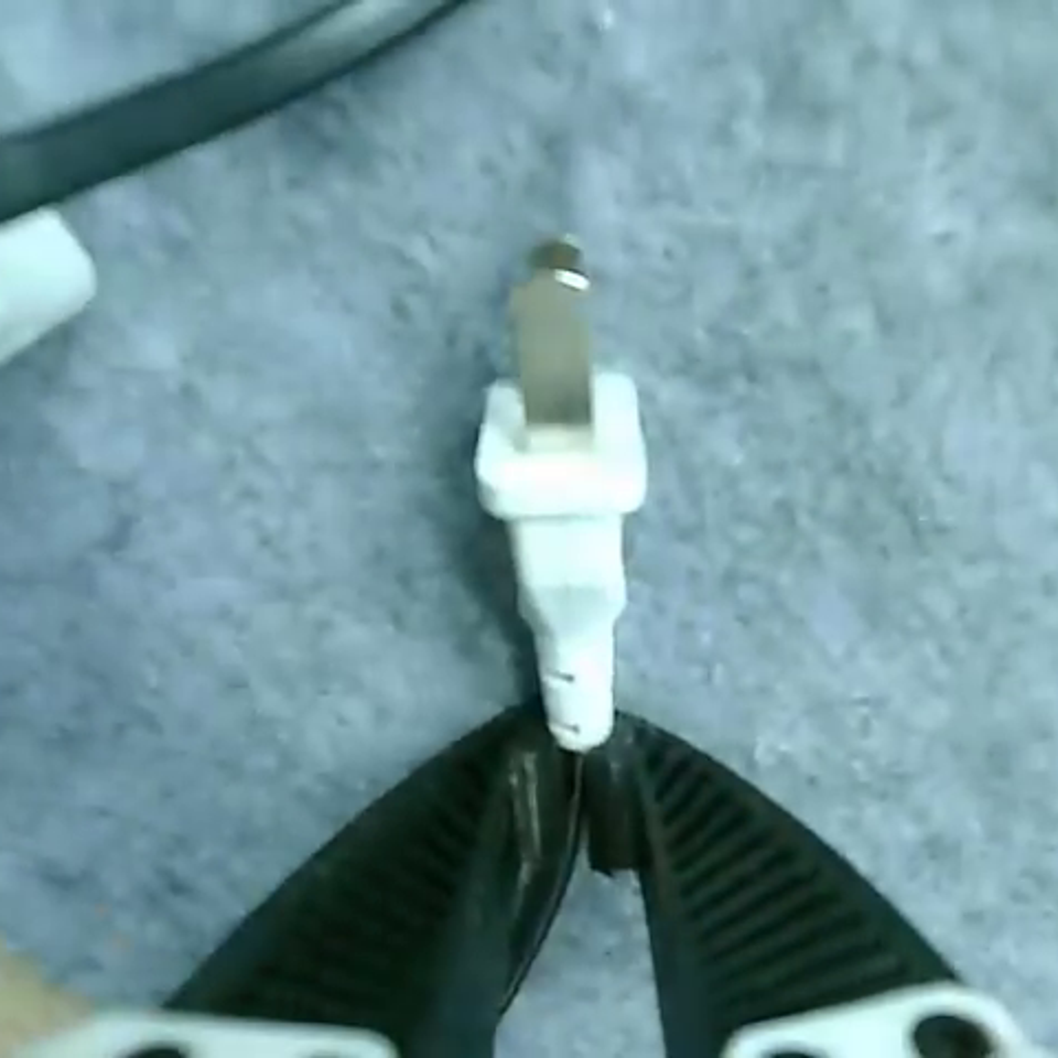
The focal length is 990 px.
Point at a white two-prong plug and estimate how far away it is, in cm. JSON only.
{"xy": [560, 457], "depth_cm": 8.6}
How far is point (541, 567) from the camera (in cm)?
9.2
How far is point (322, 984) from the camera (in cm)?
8.0
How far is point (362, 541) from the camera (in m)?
0.10
